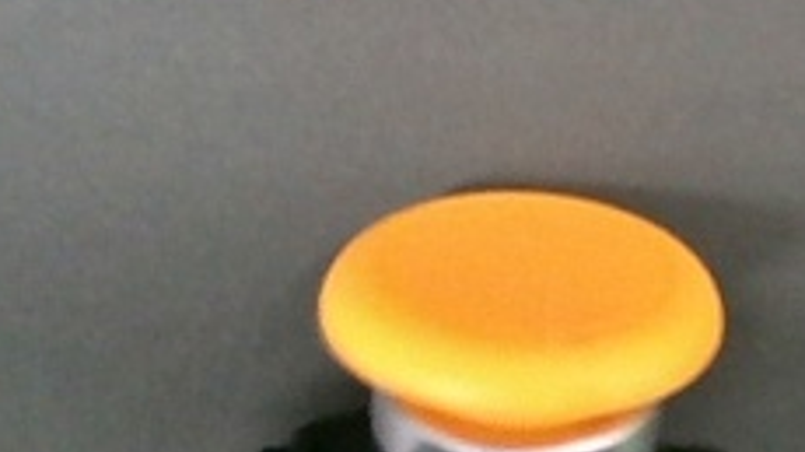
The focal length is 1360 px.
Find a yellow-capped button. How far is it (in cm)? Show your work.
Location: (516, 310)
Edge pixels: (320, 318), (726, 318)
Apparent size = 726 - 320 = 406 px
Actual size ~ 4.0 cm
Distance = focal length * actual size / apparent size = 1360 * 4.0 / 406 = 13.4 cm
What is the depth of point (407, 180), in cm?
15.0
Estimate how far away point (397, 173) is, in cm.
14.9
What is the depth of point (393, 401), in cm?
13.1
